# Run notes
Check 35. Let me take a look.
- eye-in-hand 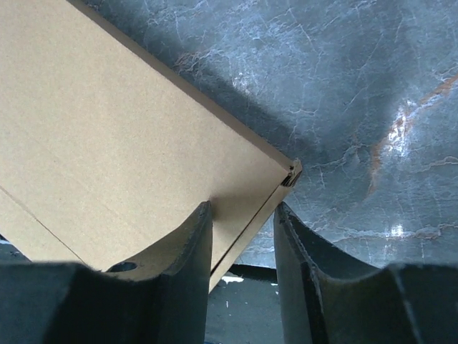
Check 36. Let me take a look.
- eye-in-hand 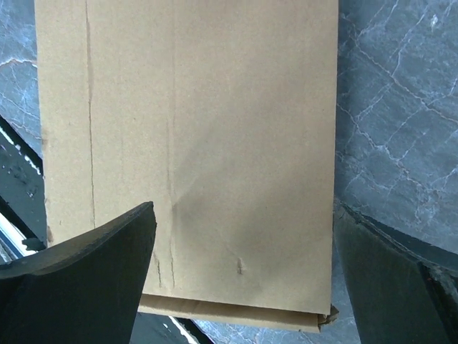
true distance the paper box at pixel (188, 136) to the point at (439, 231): 14.4 cm
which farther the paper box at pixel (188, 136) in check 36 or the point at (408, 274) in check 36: the paper box at pixel (188, 136) in check 36
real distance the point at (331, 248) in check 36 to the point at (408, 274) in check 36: 7.1 cm
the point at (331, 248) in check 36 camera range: 14.7 cm
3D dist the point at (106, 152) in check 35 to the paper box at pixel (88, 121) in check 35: 1.9 cm
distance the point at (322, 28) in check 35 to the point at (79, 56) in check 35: 12.0 cm
